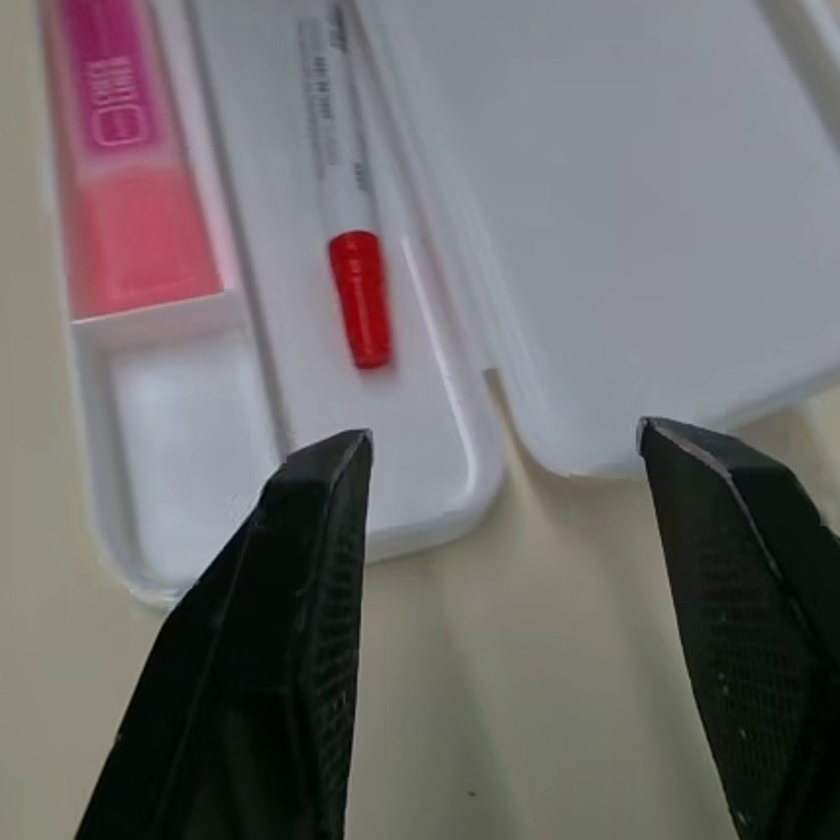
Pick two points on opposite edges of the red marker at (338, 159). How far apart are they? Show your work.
Actual size ≈ 1.4 cm
Opposite edges: (314, 163), (366, 155)
Size in pixels = √((366 - 314)² + (163 - 155)²) = 53 px
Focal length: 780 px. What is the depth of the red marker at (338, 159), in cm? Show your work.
Depth = focal length × actual size / size in pixels = 780 × 1.4 / 53 = 20.6 cm
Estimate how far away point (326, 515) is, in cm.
7.8
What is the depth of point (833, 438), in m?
0.199
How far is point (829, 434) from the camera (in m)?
0.199
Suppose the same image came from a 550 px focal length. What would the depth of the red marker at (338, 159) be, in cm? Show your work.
Depth = focal length × actual size / size in pixels = 550 × 1.4 / 53 = 14.5 cm
